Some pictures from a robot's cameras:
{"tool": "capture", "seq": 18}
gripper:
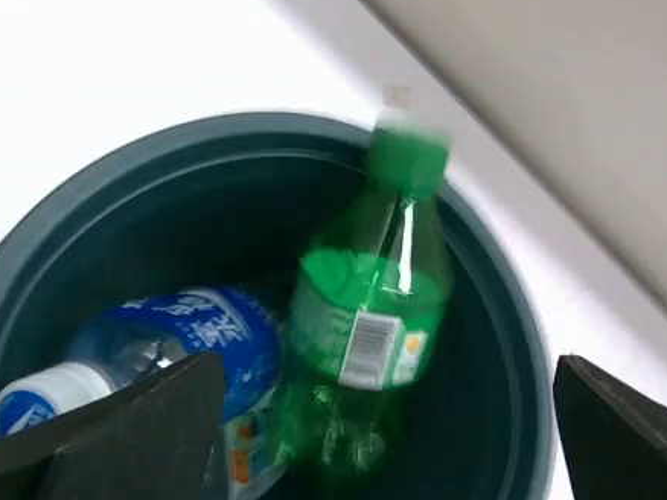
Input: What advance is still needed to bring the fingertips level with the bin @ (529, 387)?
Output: About 66 mm
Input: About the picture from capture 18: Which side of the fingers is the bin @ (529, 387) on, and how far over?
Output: Right 62 mm
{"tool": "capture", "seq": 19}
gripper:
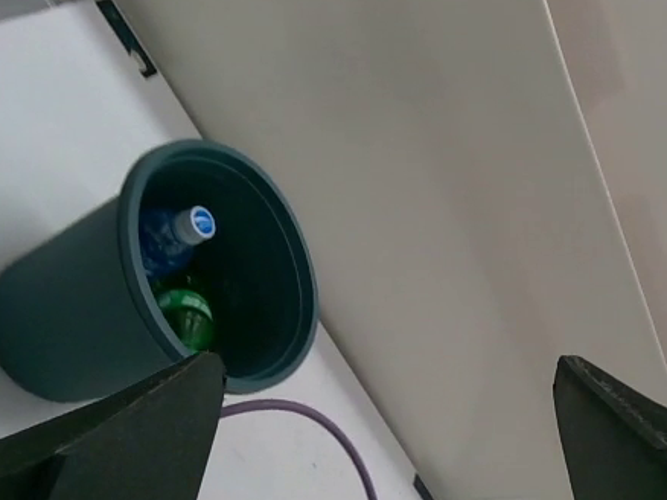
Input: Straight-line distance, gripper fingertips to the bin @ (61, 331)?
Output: About 448 mm
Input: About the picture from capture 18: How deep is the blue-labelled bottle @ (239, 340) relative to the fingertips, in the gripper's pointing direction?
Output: About 65 mm
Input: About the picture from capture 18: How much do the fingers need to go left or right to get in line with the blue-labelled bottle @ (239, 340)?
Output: Left 66 mm
